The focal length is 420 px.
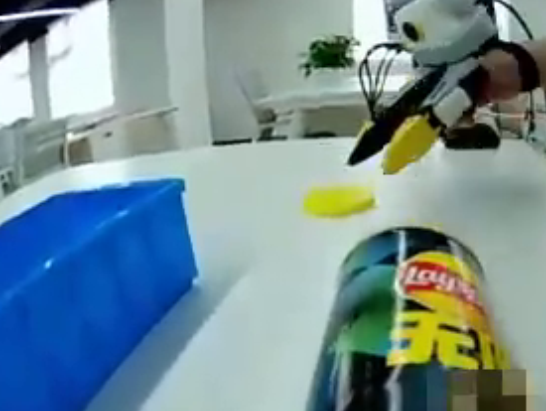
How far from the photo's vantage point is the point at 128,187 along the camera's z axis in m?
0.31

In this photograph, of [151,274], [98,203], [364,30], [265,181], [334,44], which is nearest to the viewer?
[151,274]

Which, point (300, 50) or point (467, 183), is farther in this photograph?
point (300, 50)

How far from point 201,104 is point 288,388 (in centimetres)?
476.5

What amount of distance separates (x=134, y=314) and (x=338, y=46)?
9.126 ft

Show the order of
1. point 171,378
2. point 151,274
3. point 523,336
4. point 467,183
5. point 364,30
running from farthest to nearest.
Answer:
point 364,30, point 467,183, point 151,274, point 171,378, point 523,336

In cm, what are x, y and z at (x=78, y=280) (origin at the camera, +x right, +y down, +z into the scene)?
(-10.3, 3.2, 19.7)

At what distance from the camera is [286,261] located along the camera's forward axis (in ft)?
1.03

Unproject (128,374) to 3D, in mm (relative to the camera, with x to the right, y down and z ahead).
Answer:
(-89, 88, 217)

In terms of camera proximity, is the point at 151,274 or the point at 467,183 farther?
the point at 467,183

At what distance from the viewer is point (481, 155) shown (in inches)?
21.96

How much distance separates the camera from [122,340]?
229 millimetres

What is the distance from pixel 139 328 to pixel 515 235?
29.0cm

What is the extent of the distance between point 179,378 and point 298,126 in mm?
2187

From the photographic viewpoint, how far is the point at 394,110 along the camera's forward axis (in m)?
0.40

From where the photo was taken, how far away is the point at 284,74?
4968 millimetres

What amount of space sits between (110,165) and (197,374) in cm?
84.7

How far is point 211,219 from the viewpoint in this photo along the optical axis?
440 millimetres

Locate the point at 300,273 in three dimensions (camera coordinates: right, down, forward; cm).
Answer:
(1.9, 4.7, 29.3)

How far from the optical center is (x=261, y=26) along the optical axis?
16.072 feet

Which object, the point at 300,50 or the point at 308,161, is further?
the point at 300,50

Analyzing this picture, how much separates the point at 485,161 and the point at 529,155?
0.314 feet

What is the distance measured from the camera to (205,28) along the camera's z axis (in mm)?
5125
